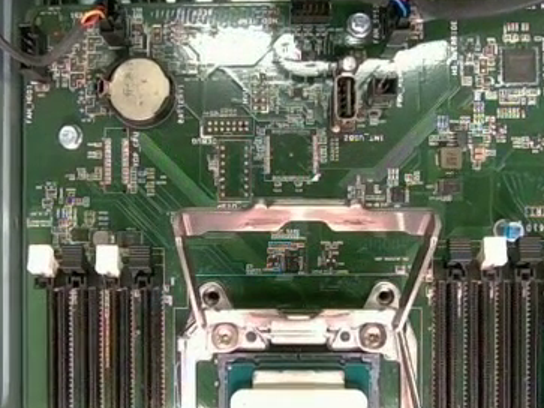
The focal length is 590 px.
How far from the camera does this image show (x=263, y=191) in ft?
0.633

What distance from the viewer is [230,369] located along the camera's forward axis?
184 millimetres

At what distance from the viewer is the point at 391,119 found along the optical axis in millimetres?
194

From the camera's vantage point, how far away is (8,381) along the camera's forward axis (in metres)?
0.183

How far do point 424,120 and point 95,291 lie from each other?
11.9 centimetres

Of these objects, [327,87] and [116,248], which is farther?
[327,87]

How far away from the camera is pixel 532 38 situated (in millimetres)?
196

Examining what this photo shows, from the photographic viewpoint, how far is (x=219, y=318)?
0.185 metres

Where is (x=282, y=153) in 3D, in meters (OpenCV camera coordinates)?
(0.003, -0.016, 0.194)

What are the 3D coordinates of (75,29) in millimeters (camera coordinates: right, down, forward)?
(-59, -52, 179)

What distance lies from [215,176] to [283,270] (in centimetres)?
3.8

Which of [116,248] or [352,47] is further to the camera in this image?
[352,47]

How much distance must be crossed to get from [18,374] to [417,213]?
0.138 metres

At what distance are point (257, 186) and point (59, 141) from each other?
0.219 ft

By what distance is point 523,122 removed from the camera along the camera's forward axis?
19.4 centimetres

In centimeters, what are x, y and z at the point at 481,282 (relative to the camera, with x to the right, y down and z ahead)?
(6.6, 2.5, 18.4)

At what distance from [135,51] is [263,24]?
0.043m

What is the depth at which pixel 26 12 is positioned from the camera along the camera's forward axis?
19.9cm

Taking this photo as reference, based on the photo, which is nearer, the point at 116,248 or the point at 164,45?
the point at 116,248

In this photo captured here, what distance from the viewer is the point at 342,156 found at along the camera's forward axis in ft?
0.635
